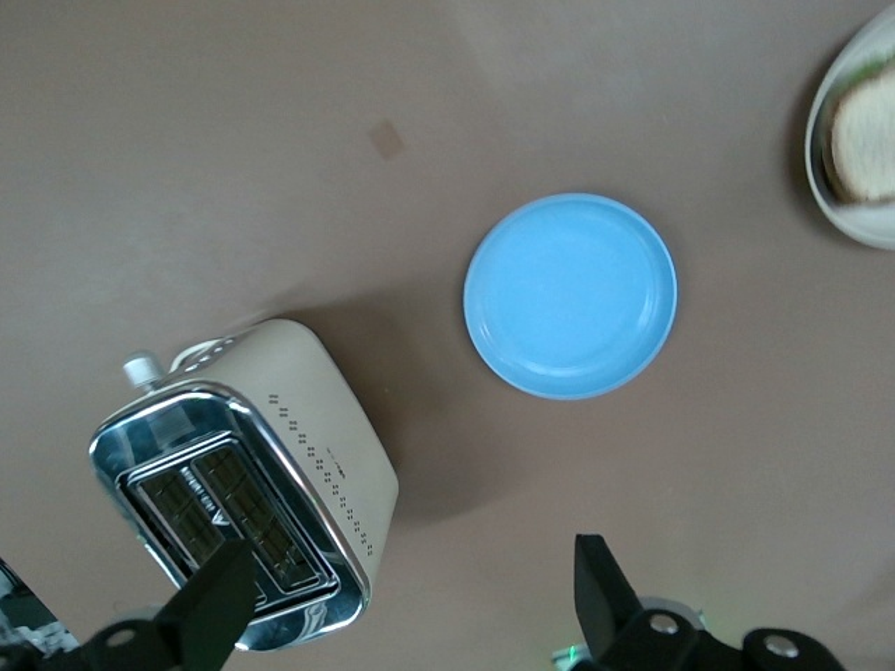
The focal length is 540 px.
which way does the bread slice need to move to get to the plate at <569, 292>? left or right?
left
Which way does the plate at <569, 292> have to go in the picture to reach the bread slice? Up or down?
up
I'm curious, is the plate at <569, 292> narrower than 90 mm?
no
